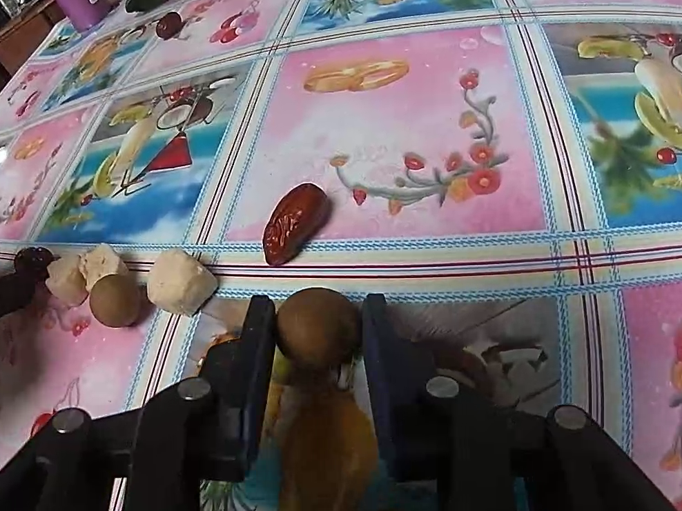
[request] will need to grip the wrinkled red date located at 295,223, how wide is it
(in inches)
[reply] 0.7 in
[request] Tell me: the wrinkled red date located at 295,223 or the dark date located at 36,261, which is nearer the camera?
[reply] the wrinkled red date
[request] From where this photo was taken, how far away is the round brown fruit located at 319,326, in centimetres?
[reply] 11.2 cm
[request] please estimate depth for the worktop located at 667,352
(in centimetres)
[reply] 8.6 cm
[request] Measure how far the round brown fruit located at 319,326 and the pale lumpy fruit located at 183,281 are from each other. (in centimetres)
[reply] 5.8 cm
